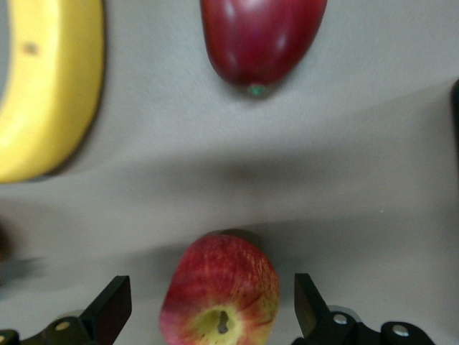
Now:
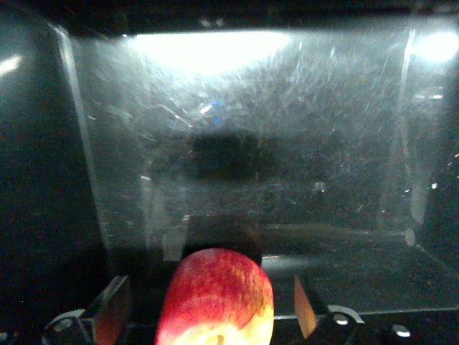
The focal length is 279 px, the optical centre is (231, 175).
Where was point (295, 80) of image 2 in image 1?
out of view
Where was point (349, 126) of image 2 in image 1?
out of view
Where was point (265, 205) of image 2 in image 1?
out of view
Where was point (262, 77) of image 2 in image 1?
out of view
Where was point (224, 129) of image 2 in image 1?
out of view
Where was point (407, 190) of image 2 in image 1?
out of view
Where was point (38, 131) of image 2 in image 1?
out of view
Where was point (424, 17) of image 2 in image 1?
out of view
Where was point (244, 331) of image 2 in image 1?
moved
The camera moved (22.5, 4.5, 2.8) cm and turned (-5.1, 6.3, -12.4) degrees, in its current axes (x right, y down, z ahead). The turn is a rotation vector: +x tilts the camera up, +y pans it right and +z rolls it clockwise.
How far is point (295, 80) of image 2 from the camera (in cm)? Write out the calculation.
Same point in image 1: out of view, so can't triangulate
Depth ≈ 16.9 cm
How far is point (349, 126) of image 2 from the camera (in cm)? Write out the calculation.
Same point in image 1: out of view, so can't triangulate
Depth ≈ 17.9 cm
